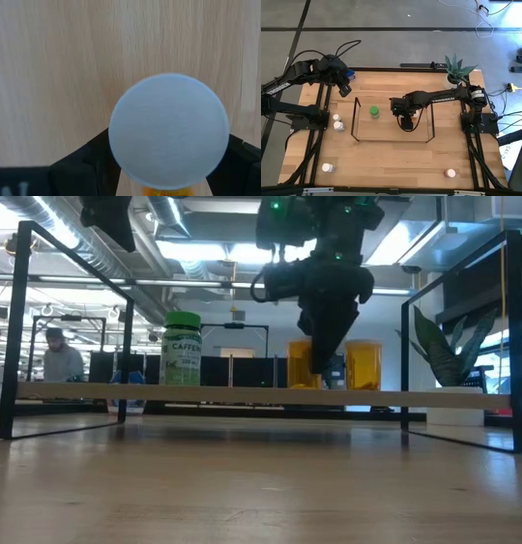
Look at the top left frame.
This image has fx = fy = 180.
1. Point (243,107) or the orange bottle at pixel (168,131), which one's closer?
the orange bottle at pixel (168,131)
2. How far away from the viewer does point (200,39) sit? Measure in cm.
12.4 centimetres
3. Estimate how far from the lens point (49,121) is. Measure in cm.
14.1 centimetres
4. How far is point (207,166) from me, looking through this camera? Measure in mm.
66 millimetres
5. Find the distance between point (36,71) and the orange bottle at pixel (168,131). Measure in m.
0.112 metres
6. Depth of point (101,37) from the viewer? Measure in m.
0.128 metres
